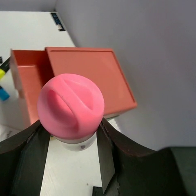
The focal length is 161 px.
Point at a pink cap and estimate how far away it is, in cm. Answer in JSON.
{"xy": [71, 107], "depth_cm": 10.0}
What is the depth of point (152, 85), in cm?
48.6
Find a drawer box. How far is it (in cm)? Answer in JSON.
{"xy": [90, 63], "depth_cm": 40.3}
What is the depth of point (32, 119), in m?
0.29
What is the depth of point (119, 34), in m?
0.53
